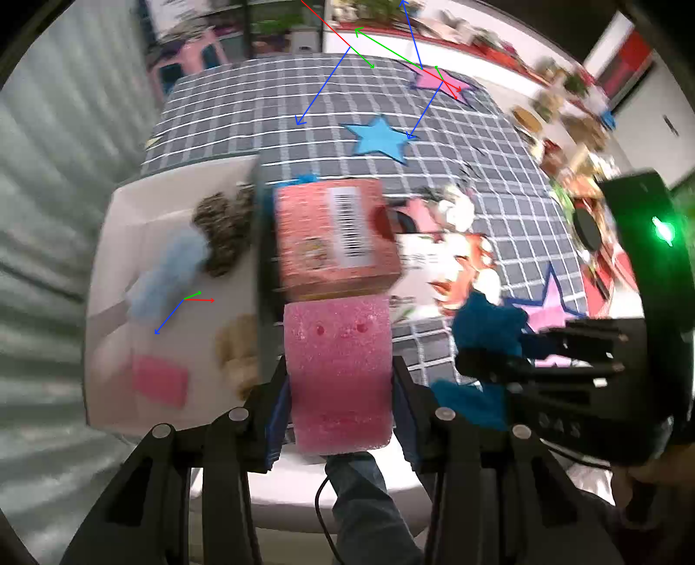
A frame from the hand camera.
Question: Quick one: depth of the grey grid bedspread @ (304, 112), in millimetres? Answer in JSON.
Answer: {"estimate_mm": 389}

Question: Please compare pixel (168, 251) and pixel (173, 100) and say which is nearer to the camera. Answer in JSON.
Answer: {"estimate": "pixel (168, 251)"}

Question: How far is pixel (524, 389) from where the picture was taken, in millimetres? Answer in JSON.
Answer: {"estimate_mm": 90}

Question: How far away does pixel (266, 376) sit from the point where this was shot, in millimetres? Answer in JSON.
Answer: {"estimate_mm": 231}

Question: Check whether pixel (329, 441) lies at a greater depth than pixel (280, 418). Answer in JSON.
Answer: {"estimate": true}

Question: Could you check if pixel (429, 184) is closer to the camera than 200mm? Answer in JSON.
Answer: {"estimate": false}

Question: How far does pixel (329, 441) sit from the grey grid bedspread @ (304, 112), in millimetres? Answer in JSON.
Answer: {"estimate_mm": 484}

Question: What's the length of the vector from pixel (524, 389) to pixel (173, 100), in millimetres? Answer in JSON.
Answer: {"estimate_mm": 715}

